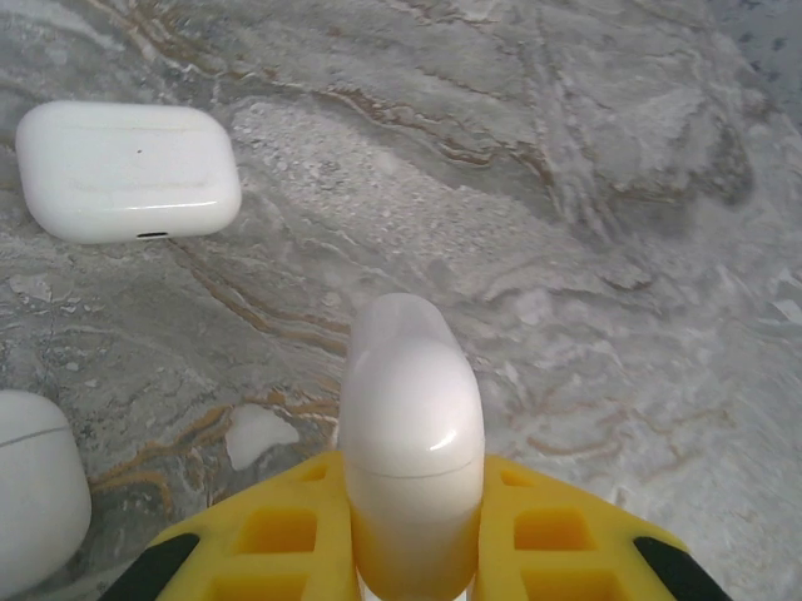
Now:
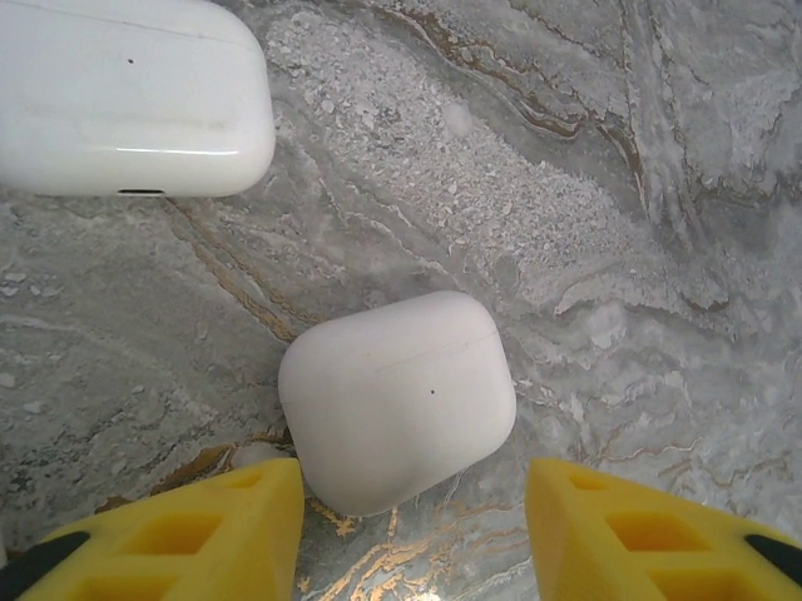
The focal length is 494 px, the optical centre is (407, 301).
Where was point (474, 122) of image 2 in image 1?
[400, 163]
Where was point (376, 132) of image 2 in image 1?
[321, 179]
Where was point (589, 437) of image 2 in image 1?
[526, 395]
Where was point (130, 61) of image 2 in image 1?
[139, 152]
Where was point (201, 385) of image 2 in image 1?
[204, 365]
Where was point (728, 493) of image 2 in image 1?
[668, 439]
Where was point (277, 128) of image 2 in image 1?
[245, 185]
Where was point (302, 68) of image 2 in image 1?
[260, 141]
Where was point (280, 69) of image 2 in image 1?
[244, 144]
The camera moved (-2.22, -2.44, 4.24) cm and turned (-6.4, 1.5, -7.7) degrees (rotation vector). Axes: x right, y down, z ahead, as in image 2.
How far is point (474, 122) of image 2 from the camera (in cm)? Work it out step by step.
Match in image 1: (400, 163)
Lens distortion: small
Without the rotation = (400, 163) rotated by (6.4, -1.5, 7.7) degrees = (410, 101)
Parallax in x = 410 - 474 = -64 px
Pixels from centre = 410 - 407 = 3 px
Depth = (focal length * move right - pixels from centre * move ahead) / parallax = (494 * (-2.22) - 3 * 4.24) / (-64) = (-1096.68 - 12.72) / (-64) = -1109.4 / (-64) = 17.3 cm
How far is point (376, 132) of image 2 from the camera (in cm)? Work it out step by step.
Match in image 1: (321, 179)
Lens distortion: small
Without the rotation = (321, 179) rotated by (6.4, -1.5, 7.7) degrees = (326, 106)
Parallax in x = 326 - 376 = -50 px
Pixels from centre = 326 - 407 = -81 px
Depth = (focal length * move right - pixels from centre * move ahead) / parallax = (494 * (-2.22) - (-81) * 4.24) / (-50) = (-1096.68 - (-343.44)) / (-50) = -753.24 / (-50) = 15.1 cm
